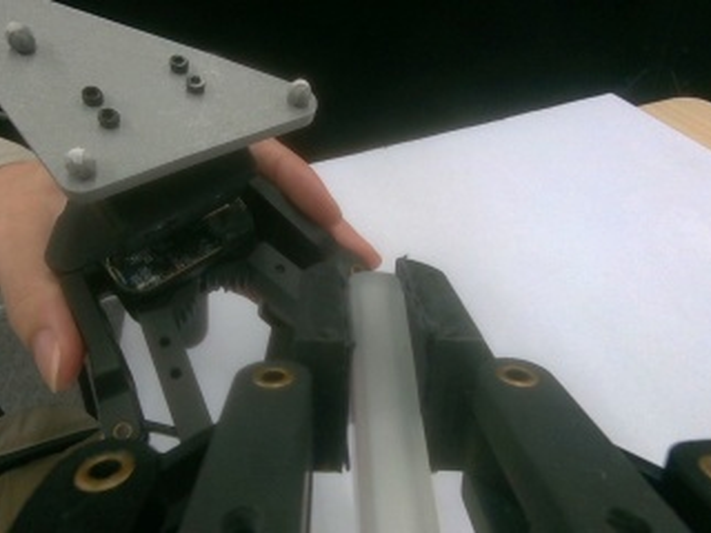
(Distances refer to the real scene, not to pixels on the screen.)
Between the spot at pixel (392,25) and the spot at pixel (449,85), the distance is 213 mm.
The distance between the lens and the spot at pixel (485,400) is 70 mm.
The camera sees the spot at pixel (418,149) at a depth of 480 mm.
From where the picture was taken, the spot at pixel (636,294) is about 316 mm away.
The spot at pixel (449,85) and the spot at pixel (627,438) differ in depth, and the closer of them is the spot at pixel (627,438).
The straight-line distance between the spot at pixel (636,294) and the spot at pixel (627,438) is 106 mm.
